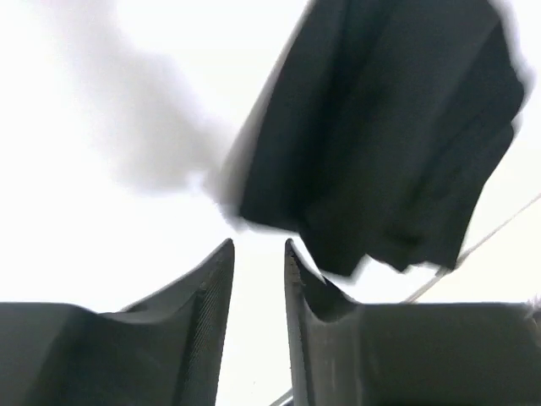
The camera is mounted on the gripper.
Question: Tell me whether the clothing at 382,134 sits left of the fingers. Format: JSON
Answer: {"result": false}

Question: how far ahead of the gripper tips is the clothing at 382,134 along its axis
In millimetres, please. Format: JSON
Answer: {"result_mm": 58}

